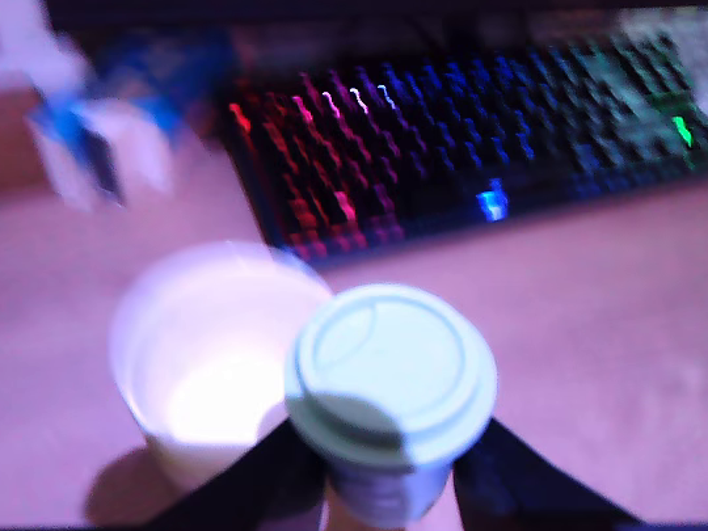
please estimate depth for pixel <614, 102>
0.413 metres.

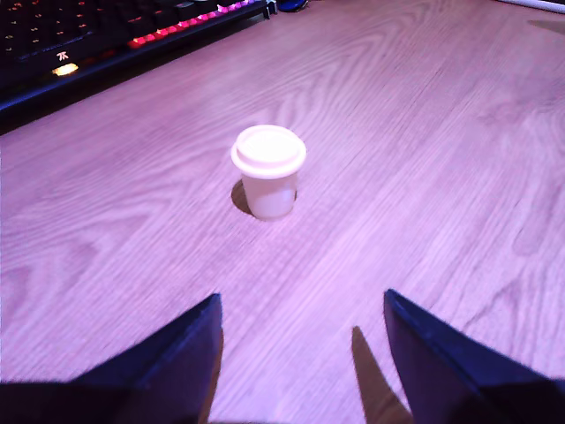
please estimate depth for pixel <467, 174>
0.238 metres.

